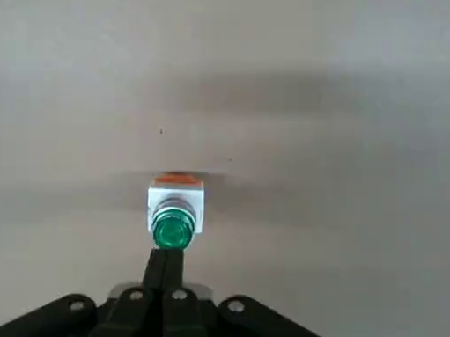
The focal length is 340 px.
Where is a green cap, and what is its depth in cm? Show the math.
Position in the image: (173, 223)
Opposite edges: (153, 228), (193, 228)
Size in pixels = 193 − 153 = 40 px
Real size ≈ 2.3 cm
Depth = focal length × real size ÷ size in pixels = 340 × 2.3 ÷ 40 = 19.5 cm
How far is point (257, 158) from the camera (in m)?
0.259
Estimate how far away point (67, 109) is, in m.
0.252
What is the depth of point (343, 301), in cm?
28.8
